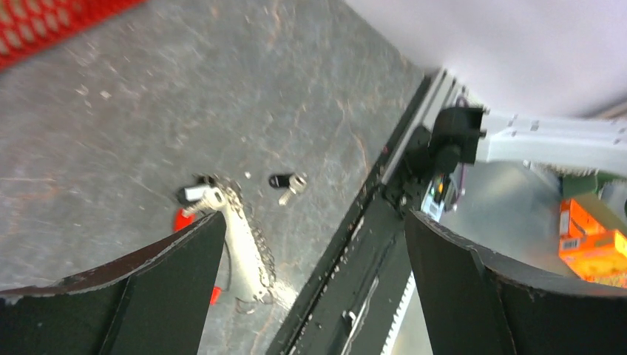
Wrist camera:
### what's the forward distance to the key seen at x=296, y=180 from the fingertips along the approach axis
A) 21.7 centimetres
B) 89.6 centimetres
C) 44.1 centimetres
A

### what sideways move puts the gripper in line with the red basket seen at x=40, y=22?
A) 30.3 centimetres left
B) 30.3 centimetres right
A

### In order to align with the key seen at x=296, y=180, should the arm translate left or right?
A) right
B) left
B

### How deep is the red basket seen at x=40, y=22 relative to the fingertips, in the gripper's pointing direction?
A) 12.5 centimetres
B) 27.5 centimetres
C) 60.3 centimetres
B

